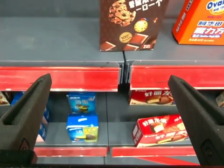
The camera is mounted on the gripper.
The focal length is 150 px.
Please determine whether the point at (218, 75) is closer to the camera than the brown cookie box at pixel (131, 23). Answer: no
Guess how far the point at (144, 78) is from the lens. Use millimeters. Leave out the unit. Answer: 243
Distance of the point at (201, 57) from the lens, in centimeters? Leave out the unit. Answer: 25
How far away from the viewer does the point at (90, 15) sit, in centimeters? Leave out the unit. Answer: 33
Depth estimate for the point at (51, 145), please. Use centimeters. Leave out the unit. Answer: 53
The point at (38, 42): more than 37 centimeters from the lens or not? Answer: no
